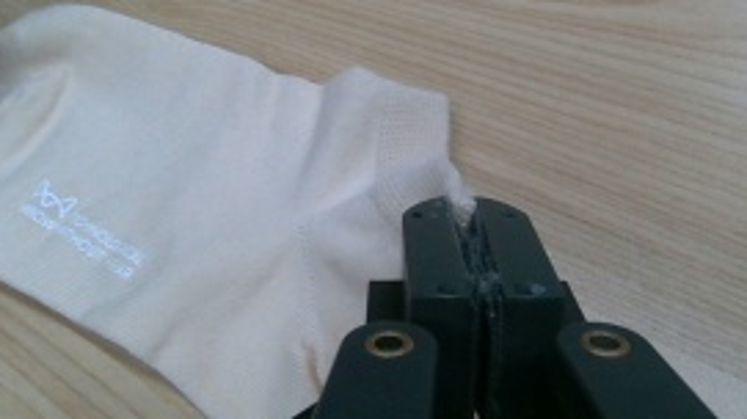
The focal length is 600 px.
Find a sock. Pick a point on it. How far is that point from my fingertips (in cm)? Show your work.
Where the fingertips would meet: pixel (459, 252), depth ≈ 11.2 cm
Sock: pixel (172, 186), depth ≈ 15.9 cm
Ahead = object depth - fingertip depth = 15.9 - 11.2 = 4.7 cm
Right of the fingertips ≈ -7.3 cm
Down from the fingertips ≈ -1.5 cm
Distance = √(ahead² + right² + down²) = √(4.7² + (-7.3)² + (-1.5)²) = 8.8 cm
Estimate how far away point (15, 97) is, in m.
0.183
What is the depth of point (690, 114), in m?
0.146
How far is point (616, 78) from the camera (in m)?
0.155
